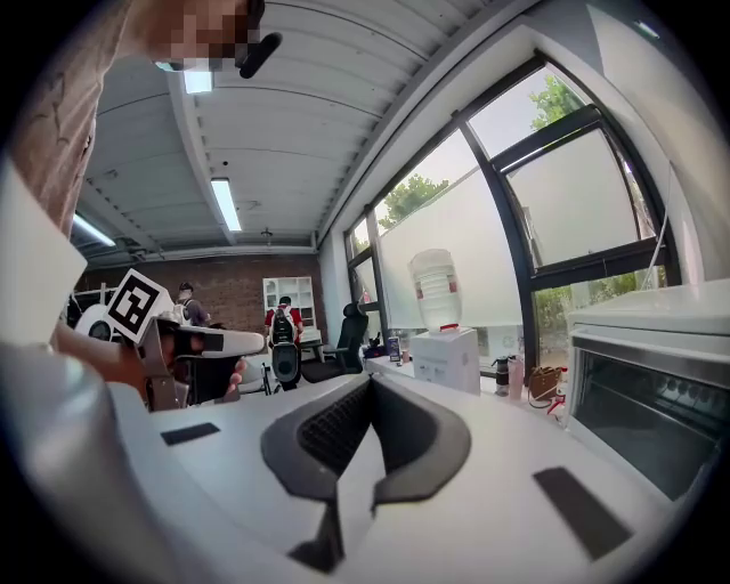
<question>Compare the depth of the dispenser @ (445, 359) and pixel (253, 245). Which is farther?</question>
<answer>pixel (253, 245)</answer>
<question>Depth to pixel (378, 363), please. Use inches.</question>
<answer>76.5 in</answer>
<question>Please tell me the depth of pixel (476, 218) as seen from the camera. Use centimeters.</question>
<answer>115.8 cm</answer>
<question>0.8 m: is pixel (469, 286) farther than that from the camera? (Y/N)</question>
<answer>Y</answer>
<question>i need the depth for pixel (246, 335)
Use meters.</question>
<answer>0.178 m</answer>
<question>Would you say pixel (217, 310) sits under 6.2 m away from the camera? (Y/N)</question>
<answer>Y</answer>
